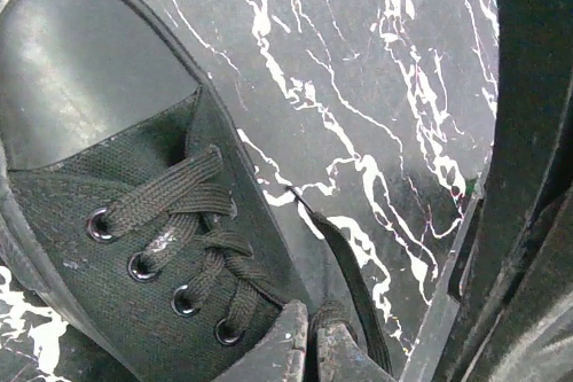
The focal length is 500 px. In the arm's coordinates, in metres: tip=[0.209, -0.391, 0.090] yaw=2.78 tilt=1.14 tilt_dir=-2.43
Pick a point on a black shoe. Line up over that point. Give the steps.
Black shoe: at (107, 168)
Spot straight below the gripper: (311, 315)
Error right in the picture: about -0.051 m
Error up in the picture: about 0.041 m
Picture right, in the arm's axes = (cos(yaw), sin(yaw)) = (cos(2.78), sin(2.78)) = (-0.935, 0.354)
Picture up, in the arm's axes = (-sin(yaw), cos(yaw)) = (-0.354, -0.935)
Move = error right * picture right + error up * picture up = -0.051 * (-0.935, 0.354) + 0.041 * (-0.354, -0.935) = (0.033, -0.056) m
Goal = tip + move = (0.209, -0.391) + (0.033, -0.056) = (0.242, -0.447) m
Length of the move = sqrt(0.033^2 + (-0.056)^2) = 0.065 m
Lined up already (within 0.02 m)? 0.065 >= 0.02, so no
